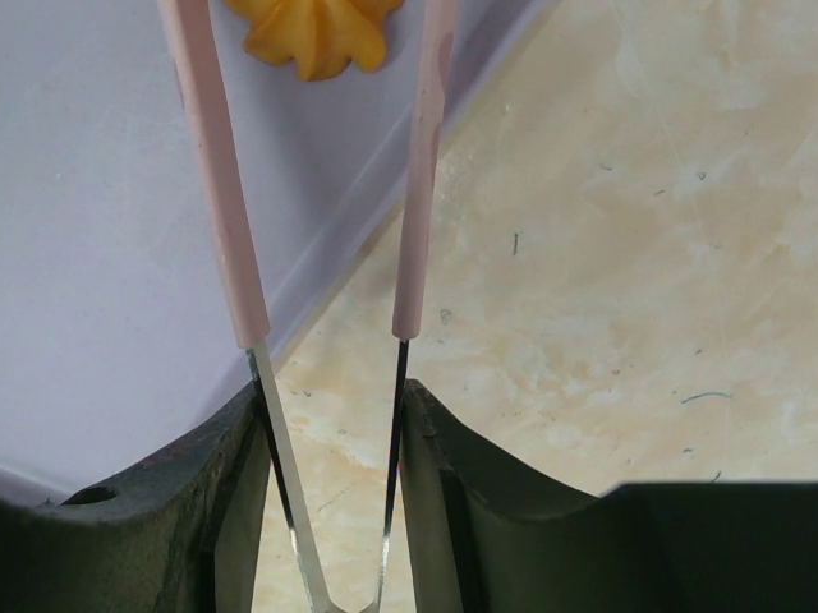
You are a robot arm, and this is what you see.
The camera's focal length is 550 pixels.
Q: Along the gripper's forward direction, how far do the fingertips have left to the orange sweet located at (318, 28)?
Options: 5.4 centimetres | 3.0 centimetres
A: 5.4 centimetres
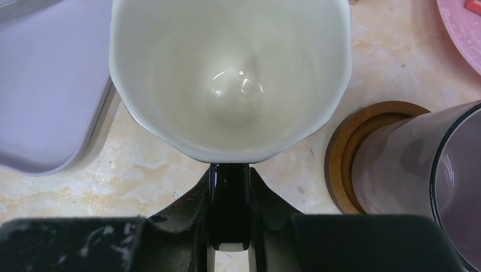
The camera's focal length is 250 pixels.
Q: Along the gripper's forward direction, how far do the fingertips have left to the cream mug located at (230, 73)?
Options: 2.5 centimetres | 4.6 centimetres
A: 4.6 centimetres
